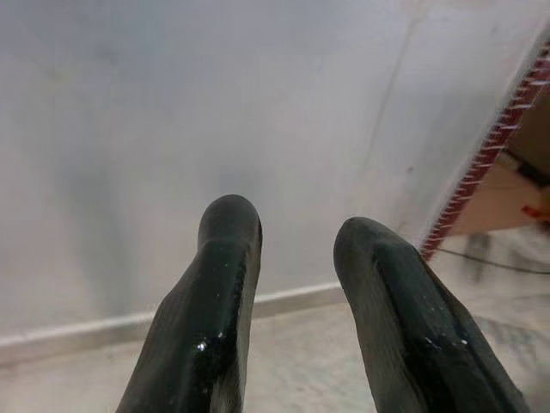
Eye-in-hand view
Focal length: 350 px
What's the length of the vector from the pale grey wall at <216, 103> to the surface at <302, 291>?
(A) 32.5 cm
(B) 53.9 cm
Answer: B
Give the depth of the surface at <98, 355> relative to the camera.
(A) 18.6 cm
(B) 38.5 cm
(C) 80.0 cm
Answer: C
Now determine: the pale grey wall at <216, 103> or the surface at <81, 47>, which is farther from the camera?
(A) the pale grey wall at <216, 103>
(B) the surface at <81, 47>
Answer: A
Please determine how far apart the surface at <81, 47> and the surface at <207, 286> are.
(A) 4.6 cm
(B) 46.5 cm
(C) 21.5 cm
(D) 10.0 cm
Answer: B
Tell me the distance from the viewpoint to the surface at <221, 114>.
(A) 52.8 cm
(B) 29.8 cm
Answer: A
is the surface at <348, 63> behind the surface at <91, 348> depth-wise
(A) No
(B) Yes
Answer: A
